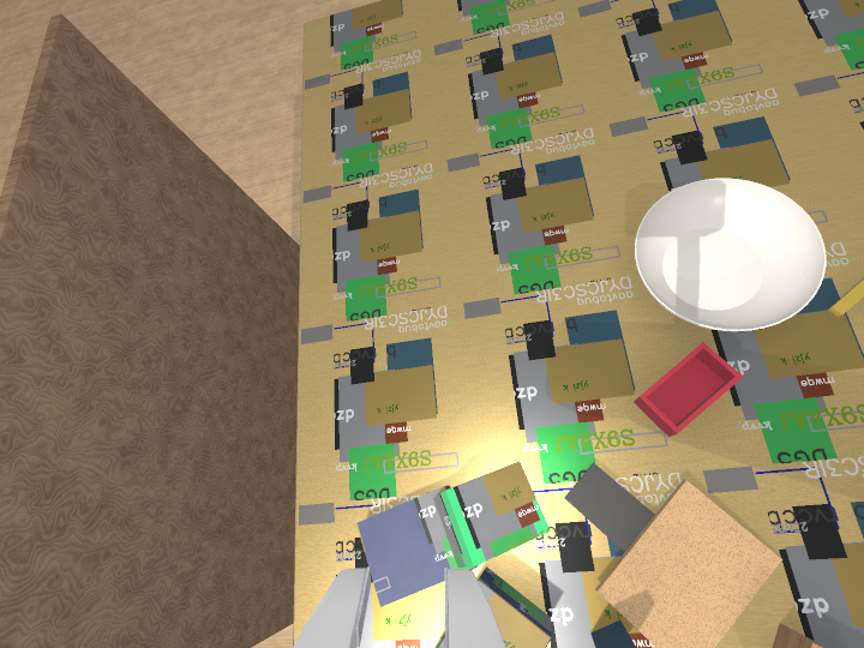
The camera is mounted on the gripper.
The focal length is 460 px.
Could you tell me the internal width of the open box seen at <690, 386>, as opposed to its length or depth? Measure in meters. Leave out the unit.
0.03
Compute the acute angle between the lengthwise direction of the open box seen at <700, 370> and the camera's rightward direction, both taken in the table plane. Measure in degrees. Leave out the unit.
38
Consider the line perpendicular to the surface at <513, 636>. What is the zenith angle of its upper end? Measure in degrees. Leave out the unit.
0
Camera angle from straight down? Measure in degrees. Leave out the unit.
23
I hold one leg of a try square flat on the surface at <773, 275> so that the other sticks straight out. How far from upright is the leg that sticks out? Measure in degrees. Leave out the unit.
38
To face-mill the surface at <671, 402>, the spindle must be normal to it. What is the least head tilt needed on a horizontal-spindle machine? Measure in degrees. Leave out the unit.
90
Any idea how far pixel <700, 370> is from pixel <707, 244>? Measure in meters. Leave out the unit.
0.13
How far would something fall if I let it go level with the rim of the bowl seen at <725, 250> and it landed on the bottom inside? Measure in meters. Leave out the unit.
0.04
